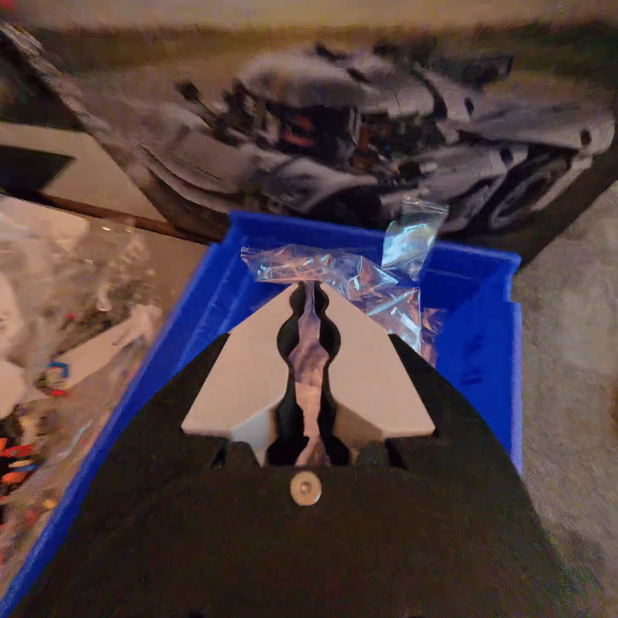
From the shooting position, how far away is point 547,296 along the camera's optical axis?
966mm

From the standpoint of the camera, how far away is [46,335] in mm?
285

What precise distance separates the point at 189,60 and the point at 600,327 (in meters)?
1.327

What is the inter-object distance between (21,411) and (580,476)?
48.04 inches

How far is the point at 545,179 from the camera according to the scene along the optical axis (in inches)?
5.12

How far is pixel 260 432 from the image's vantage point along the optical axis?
6.8 centimetres

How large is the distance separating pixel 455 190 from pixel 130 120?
246 mm

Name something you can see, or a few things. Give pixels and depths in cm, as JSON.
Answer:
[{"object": "large dark printed cardboard box", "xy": [367, 134], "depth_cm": 14.2}, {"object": "deep blue plastic bin", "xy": [481, 334], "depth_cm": 17.4}]

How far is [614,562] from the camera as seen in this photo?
2.139ft

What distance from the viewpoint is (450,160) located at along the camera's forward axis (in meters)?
0.138

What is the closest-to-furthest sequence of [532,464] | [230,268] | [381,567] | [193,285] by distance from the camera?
[381,567], [193,285], [230,268], [532,464]

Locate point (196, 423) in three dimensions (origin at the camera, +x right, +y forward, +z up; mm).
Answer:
(-28, 65, -29)

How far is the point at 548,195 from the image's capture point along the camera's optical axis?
136mm

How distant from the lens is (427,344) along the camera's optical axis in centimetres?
22.4

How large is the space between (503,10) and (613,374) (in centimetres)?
121.2

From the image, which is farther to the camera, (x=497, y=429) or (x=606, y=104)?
(x=497, y=429)

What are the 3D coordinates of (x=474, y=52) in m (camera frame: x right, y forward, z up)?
(0.064, 0.100, 0.099)

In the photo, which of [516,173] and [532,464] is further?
[532,464]
